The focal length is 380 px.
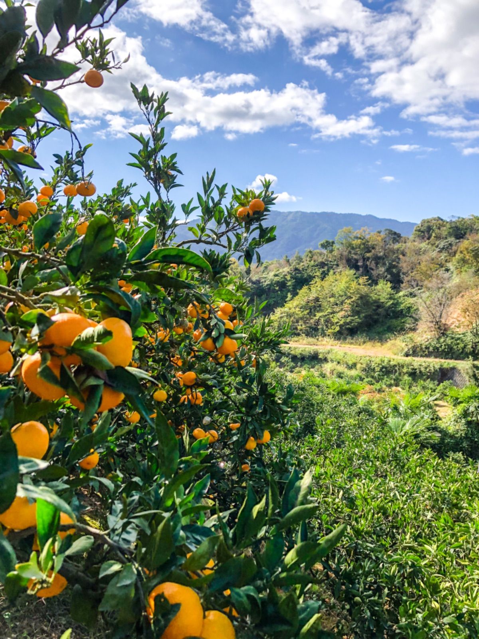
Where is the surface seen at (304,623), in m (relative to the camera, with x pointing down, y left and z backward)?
(0.40, -0.08, -0.50)

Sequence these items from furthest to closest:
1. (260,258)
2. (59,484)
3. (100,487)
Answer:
(100,487), (260,258), (59,484)

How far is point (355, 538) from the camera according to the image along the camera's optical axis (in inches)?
93.5

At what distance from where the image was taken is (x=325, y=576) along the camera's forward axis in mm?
2340

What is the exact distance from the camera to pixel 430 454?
486cm

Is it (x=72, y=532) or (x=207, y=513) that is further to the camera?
(x=207, y=513)

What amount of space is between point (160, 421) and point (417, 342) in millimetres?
17270

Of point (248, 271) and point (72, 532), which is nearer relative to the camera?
point (72, 532)

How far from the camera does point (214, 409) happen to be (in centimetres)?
190

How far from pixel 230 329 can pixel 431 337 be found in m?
16.6

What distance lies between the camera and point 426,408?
790 cm

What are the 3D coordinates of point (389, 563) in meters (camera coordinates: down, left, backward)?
(1.42, -0.87, -2.22)

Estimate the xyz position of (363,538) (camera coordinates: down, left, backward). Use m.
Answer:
(1.39, -0.79, -2.42)

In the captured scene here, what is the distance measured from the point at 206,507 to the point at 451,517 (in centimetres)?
351

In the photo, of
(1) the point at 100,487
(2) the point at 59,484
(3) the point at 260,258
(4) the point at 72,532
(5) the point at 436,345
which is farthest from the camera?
(5) the point at 436,345

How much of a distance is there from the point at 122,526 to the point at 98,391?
27 centimetres

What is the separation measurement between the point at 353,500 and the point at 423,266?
21319mm

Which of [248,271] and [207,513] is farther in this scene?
[207,513]

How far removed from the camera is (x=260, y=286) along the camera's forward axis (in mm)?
27000

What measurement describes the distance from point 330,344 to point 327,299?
11.2 ft

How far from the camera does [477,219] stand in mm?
25547

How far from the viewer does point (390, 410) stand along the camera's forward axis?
310 inches

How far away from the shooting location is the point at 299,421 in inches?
226
